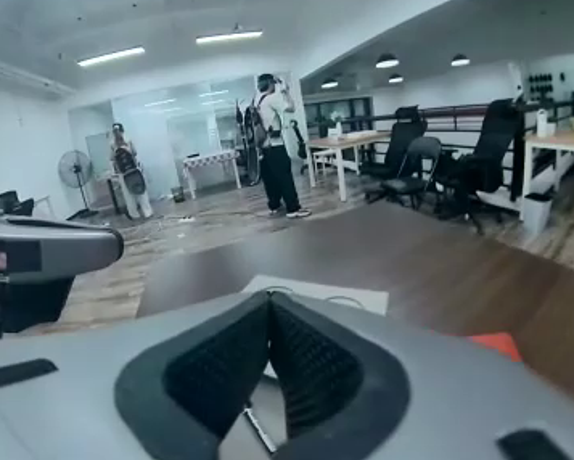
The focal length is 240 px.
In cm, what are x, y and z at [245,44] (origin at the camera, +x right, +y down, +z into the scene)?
(-87.3, -394.6, 418.4)

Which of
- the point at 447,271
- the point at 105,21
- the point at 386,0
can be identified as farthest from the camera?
the point at 105,21

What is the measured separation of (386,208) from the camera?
2.614ft

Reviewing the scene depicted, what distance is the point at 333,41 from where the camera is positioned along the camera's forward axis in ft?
10.944

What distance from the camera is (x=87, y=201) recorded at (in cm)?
451.1

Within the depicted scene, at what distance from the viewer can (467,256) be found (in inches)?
18.83

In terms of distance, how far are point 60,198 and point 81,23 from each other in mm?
3389

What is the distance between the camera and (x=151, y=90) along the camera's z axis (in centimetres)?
405.8

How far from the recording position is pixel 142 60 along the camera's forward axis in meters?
3.738

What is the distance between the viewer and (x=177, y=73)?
160.03 inches

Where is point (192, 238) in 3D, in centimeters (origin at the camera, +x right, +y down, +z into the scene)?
(-110.2, 12.8, 274.8)

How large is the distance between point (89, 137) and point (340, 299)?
6.134m

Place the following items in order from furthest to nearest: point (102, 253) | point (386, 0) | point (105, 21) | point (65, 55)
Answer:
1. point (65, 55)
2. point (105, 21)
3. point (386, 0)
4. point (102, 253)

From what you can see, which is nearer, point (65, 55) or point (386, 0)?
point (386, 0)

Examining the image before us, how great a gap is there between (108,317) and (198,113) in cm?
430.1

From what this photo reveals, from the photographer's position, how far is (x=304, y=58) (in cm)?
439.7

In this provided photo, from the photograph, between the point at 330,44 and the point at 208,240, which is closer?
the point at 208,240

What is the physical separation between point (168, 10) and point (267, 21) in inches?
86.89

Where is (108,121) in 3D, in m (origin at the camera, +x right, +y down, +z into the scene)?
(-3.913, -2.209, 4.141)

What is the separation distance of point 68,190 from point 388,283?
601.4 cm

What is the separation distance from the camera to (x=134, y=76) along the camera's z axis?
12.587ft

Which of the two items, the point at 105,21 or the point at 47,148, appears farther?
the point at 47,148

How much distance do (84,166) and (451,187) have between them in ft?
20.380
